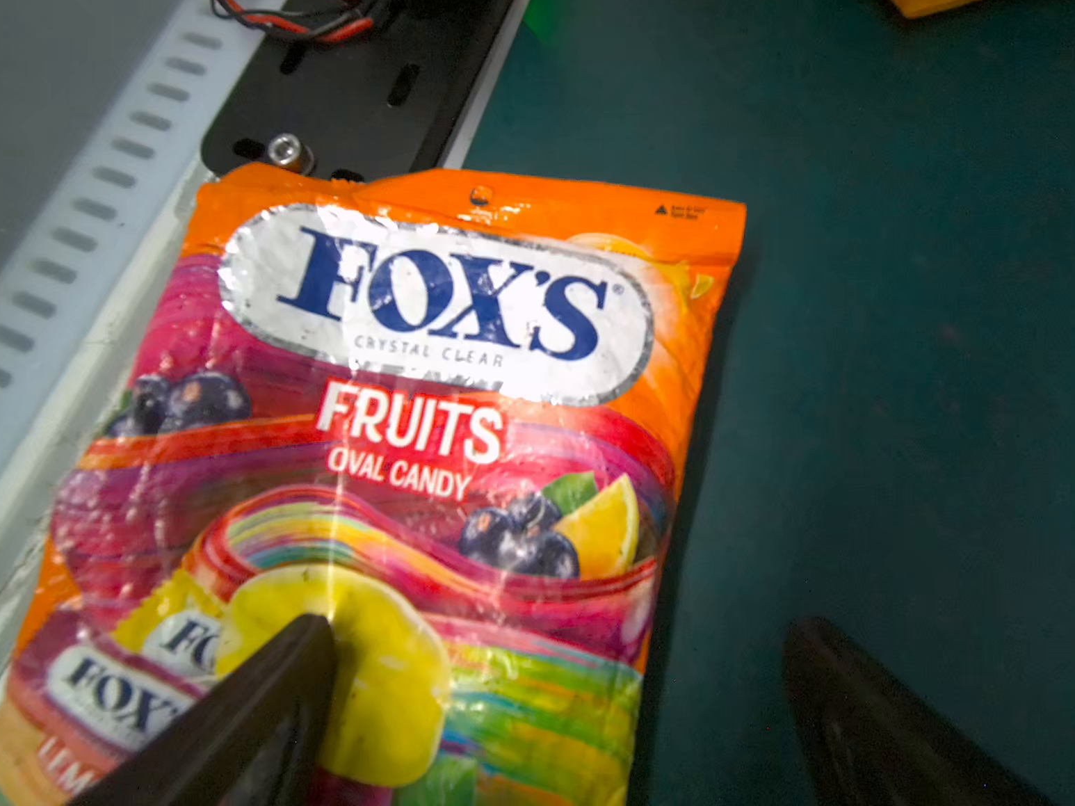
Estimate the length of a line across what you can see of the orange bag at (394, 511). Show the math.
True size: about 12.3 cm
Edges: (89, 447), (660, 567)
Size in the image = sqrt((660 - 89)^2 + (567 - 447)^2) = 583 px
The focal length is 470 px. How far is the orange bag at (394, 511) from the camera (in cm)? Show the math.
Depth = focal length * true size / size in the image = 470 * 12.3 / 583 = 9.9 cm
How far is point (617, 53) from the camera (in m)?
0.161
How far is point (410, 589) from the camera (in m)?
0.090
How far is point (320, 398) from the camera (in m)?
0.102
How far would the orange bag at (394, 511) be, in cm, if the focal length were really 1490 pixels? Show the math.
Depth = focal length * true size / size in the image = 1490 * 12.3 / 583 = 31.4 cm
